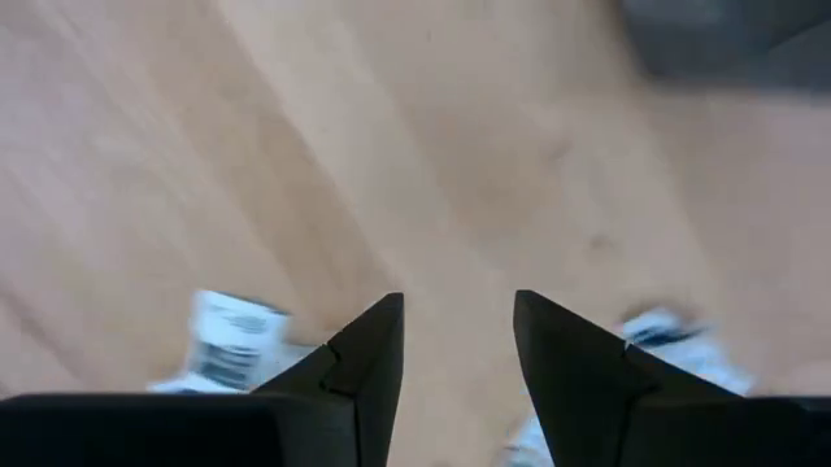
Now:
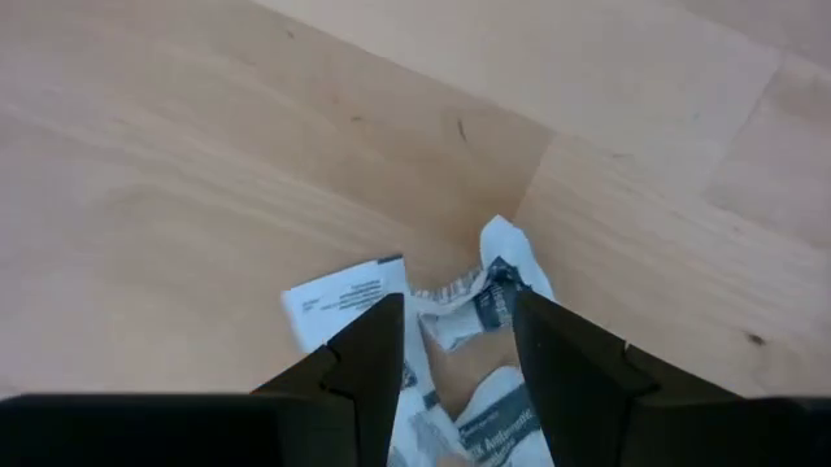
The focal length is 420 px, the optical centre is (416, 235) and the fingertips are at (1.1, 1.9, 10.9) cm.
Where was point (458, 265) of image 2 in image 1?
[317, 336]
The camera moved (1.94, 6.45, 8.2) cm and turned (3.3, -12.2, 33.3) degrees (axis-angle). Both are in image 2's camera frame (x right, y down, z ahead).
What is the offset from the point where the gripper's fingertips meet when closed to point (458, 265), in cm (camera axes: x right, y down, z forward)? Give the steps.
Same point in image 1: (317, 336)
Lens distortion: small
Without the rotation = (317, 336) rotated by (-3.3, 12.2, -33.3) degrees = (481, 372)
Shift in y = 372 - 265 = 107 px
Pixels from centre = 372 - 235 = 137 px
Depth = (focal length · move down - pixels from centre · move ahead) / shift = (420 · 6.45 - 137 · 8.2) / 107 = (2709 - 1123.4) / 107 = 1585.6 / 107 = 14.8 cm
Right of the camera = (x - centre x) · depth / focal length = (458 - 416) · 14.8 / 420 = 1.5 cm
Down from the camera = (y - centre y) · depth / focal length = (265 - 235) · 14.8 / 420 = 1.1 cm
From the fingertips = (right, down, depth) - fingertips = (1.5, 1.1, 14.8) - (1.1, 1.9, 10.9) = (0.4, -0.8, 3.9) cm
Between the fingers? no
